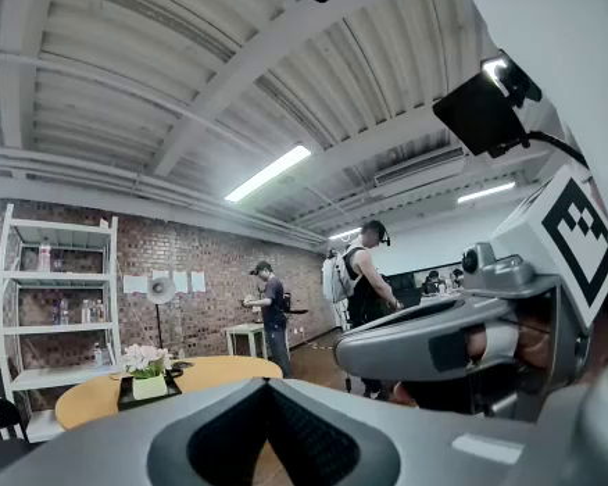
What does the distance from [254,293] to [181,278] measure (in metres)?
1.421

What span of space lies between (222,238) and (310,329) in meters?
3.041

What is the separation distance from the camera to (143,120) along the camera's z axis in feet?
5.373

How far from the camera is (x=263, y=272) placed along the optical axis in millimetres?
2734

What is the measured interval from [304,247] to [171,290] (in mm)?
4768

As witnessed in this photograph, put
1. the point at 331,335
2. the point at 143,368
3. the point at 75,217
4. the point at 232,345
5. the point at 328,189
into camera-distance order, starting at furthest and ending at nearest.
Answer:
the point at 331,335 → the point at 328,189 → the point at 232,345 → the point at 75,217 → the point at 143,368

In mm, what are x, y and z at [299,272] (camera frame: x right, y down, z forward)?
(-107, 713, 5015)

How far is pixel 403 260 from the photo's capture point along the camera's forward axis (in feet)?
17.298

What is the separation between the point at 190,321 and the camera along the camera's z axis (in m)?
2.396

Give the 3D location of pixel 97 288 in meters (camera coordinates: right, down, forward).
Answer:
(-2.158, 0.404, 1.532)

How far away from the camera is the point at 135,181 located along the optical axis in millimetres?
1945

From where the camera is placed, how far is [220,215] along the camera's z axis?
323.5cm

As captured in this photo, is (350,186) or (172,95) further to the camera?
(350,186)

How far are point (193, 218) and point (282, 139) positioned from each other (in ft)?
5.609

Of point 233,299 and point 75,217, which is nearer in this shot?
point 75,217

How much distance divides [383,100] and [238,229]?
2.904 metres

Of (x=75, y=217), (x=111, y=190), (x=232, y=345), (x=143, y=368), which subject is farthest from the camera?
(x=232, y=345)

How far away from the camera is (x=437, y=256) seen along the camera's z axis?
484.0cm

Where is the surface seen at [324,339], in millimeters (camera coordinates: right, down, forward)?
(532, 2260, 4663)

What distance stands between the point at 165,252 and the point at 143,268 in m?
0.393

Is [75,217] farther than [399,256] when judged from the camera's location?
No

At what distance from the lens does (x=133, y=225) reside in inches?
82.96

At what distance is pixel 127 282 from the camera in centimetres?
184.3
